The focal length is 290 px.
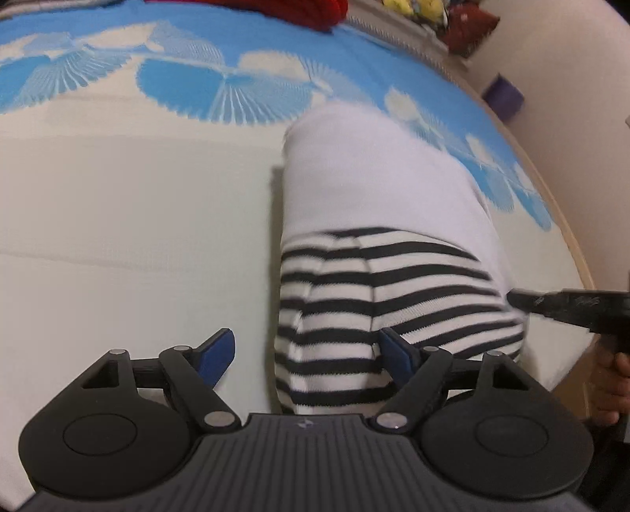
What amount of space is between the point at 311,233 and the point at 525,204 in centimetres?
80.4

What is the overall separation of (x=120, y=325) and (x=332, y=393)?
13.6 cm

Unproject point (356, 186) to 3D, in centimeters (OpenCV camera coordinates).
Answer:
(3.1, -4.8, 18.0)

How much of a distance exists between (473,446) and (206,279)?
0.605 feet

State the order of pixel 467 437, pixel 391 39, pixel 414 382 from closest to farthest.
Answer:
pixel 467 437 < pixel 414 382 < pixel 391 39

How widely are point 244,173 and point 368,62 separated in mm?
634

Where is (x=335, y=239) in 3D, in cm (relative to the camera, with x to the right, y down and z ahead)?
(1.5, -1.3, 16.1)

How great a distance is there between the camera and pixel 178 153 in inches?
9.52

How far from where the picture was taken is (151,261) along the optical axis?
0.183 m

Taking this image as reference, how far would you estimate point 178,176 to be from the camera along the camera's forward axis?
0.751ft

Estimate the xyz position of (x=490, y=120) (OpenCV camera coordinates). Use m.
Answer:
(0.798, -0.625, 0.990)

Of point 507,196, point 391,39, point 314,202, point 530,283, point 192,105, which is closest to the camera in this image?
point 314,202

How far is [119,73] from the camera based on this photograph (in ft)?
0.861

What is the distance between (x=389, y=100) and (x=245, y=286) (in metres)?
0.535

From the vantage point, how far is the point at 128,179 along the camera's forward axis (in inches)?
8.18

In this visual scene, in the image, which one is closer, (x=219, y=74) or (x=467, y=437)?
(x=467, y=437)

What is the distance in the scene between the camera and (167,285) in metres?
0.181

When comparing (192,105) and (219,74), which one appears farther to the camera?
(219,74)

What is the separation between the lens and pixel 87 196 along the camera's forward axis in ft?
0.608

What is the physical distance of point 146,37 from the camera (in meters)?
0.321

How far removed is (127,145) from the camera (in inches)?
8.81

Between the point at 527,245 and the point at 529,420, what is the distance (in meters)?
0.632

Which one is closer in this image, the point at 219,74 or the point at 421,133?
the point at 219,74
